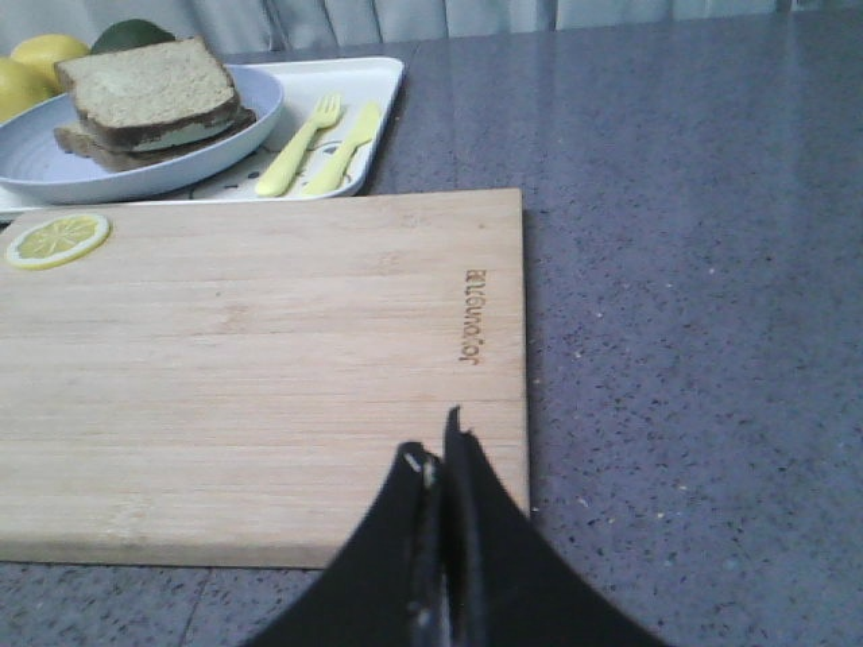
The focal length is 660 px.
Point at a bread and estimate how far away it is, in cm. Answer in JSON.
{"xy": [151, 97], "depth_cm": 47.6}
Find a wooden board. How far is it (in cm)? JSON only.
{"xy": [217, 378], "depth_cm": 29.7}
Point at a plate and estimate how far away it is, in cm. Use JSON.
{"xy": [37, 169], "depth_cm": 52.7}
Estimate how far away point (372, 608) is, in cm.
6.7
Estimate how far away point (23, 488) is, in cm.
25.9
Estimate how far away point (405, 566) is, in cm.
7.5
